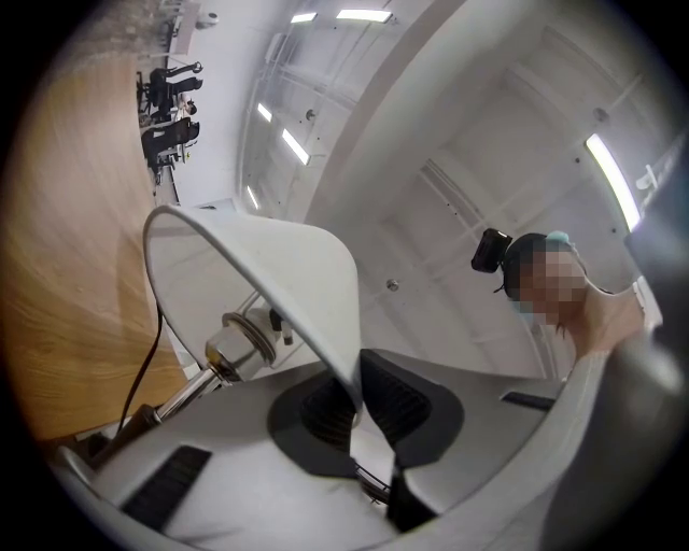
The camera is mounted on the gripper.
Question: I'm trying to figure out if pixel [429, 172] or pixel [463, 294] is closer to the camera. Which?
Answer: pixel [429, 172]

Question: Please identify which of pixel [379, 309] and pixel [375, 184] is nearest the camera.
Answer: pixel [375, 184]

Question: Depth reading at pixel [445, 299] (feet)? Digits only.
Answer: 8.5

